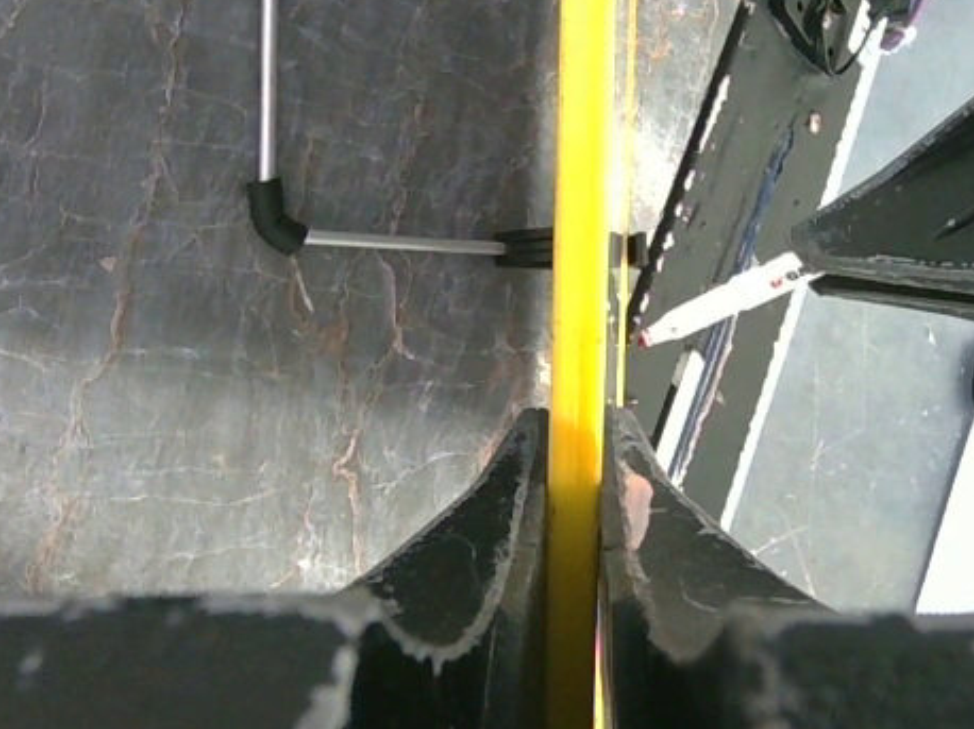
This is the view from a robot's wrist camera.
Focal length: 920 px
> Give the along-axis distance from the fingertip plane to the marker. Round it. Tell me briefly.
The marker is 9 cm ahead.
> Give me the fingertip distance to the yellow strip at <579, 489>. Round it. Tell me briefly.
4 cm from the fingertips.
> Side offset from my fingertips to the marker? Round it. Tell me briefly.
6 cm right, more or less.
